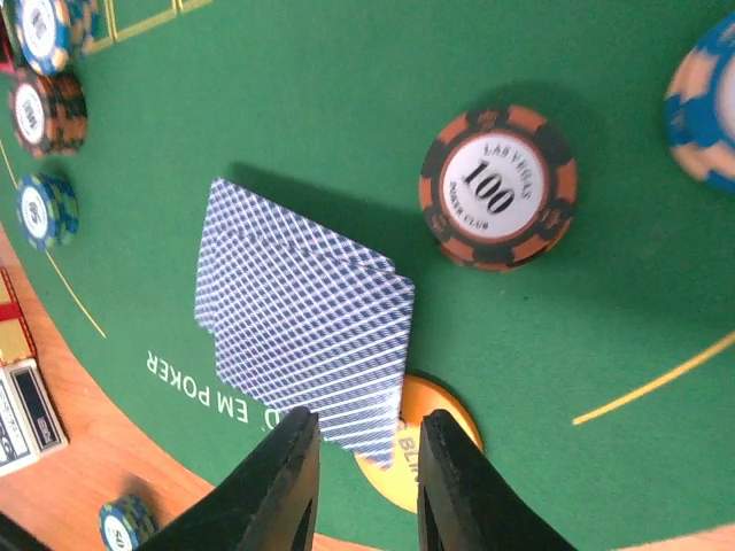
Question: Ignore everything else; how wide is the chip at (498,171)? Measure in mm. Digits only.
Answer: 39

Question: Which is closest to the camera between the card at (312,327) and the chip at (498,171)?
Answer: chip

